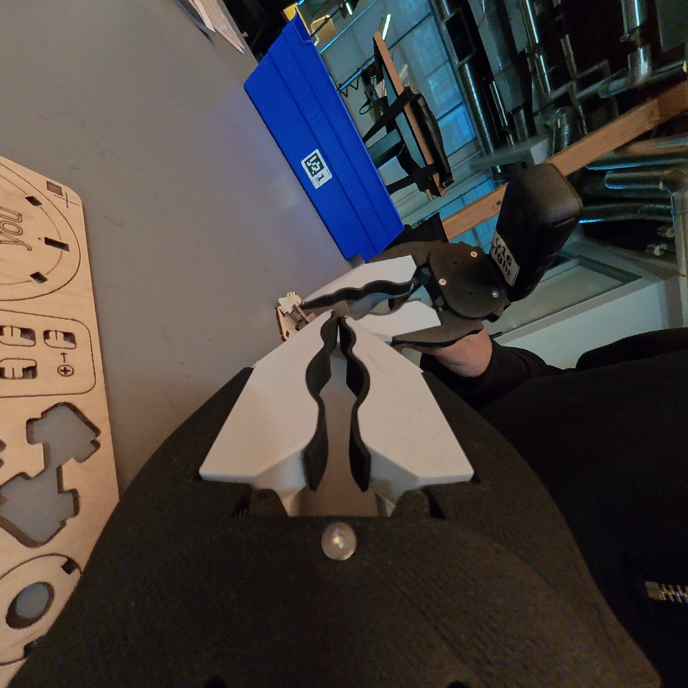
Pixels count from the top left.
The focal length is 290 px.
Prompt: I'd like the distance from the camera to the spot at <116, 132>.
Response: The spot at <116, 132> is at a depth of 15 cm.

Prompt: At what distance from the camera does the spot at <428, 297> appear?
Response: Relative to the camera, the spot at <428, 297> sits at a depth of 26 cm.

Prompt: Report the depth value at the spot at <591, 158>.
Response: The spot at <591, 158> has a depth from the camera of 231 cm.

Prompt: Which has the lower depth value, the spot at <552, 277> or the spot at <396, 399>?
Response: When the spot at <552, 277> and the spot at <396, 399> are compared by distance to the camera, the closer is the spot at <396, 399>.

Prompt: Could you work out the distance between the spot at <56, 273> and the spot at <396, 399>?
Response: Measured point to point, the spot at <56, 273> and the spot at <396, 399> are 12 cm apart.

